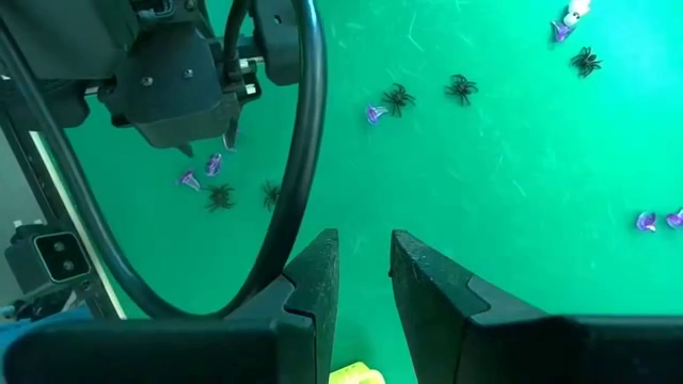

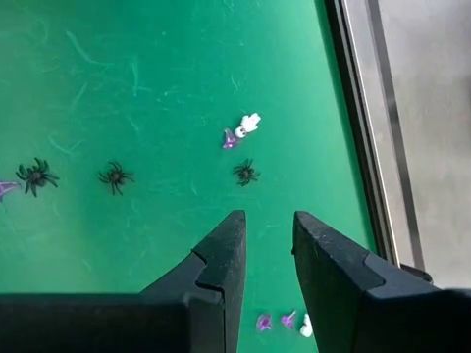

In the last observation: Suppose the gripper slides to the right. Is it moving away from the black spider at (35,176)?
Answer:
Yes
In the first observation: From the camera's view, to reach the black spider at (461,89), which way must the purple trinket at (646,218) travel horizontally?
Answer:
Left
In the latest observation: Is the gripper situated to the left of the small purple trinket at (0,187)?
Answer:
No
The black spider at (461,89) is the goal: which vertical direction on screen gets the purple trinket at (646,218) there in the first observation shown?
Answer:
Up
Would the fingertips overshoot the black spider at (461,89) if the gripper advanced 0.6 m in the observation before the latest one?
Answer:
Yes
